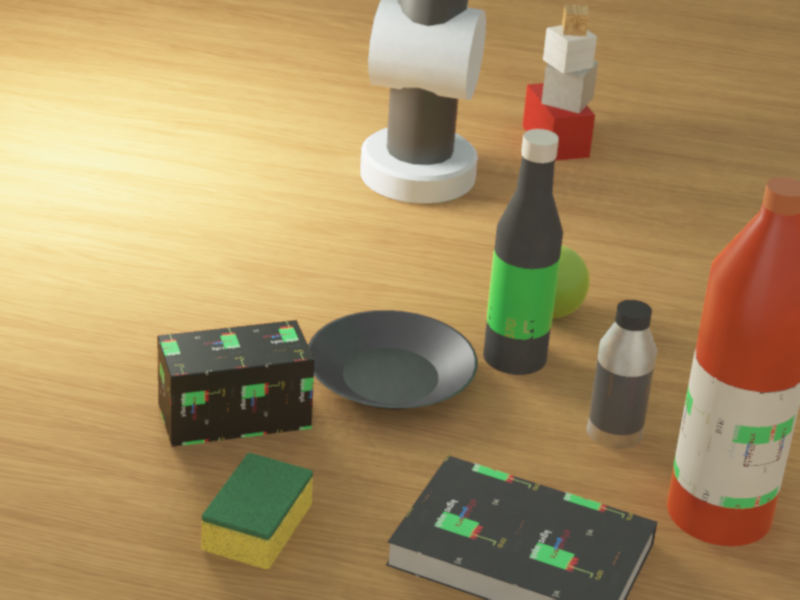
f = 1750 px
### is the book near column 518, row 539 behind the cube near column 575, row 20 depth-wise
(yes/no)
no

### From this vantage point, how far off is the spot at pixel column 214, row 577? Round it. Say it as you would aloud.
one hundred thirty-six centimetres

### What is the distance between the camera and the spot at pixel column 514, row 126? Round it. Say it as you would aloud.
two hundred four centimetres

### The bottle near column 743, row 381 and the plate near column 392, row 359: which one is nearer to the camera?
the bottle

